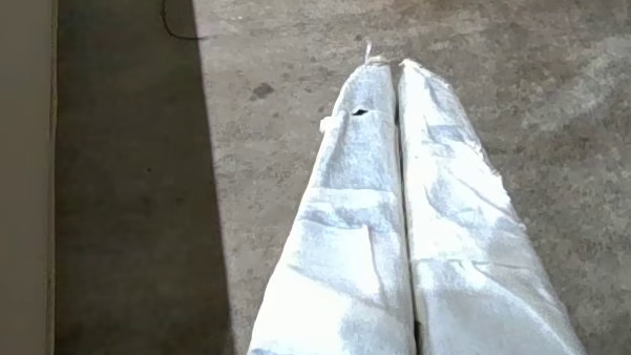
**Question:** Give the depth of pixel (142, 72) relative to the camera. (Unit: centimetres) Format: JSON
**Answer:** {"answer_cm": 84.1}

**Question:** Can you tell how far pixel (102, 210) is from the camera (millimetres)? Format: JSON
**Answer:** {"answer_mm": 769}

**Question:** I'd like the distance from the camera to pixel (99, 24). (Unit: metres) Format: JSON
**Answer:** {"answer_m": 0.872}

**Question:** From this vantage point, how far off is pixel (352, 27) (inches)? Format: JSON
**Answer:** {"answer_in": 33.9}

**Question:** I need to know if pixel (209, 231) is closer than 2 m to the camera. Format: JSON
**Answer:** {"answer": true}

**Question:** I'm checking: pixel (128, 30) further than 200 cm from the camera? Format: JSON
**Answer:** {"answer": false}

